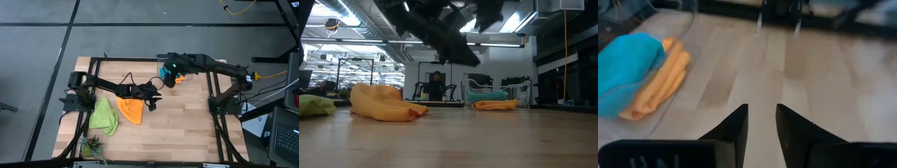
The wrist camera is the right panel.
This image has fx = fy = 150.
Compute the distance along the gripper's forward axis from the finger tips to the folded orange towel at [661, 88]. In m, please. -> Roughly 0.131m.
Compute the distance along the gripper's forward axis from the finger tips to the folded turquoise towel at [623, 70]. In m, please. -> Roughly 0.115m.
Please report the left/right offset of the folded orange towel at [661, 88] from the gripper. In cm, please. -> 15.3cm left.
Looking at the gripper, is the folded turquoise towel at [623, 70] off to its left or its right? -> Going by the photo, left.
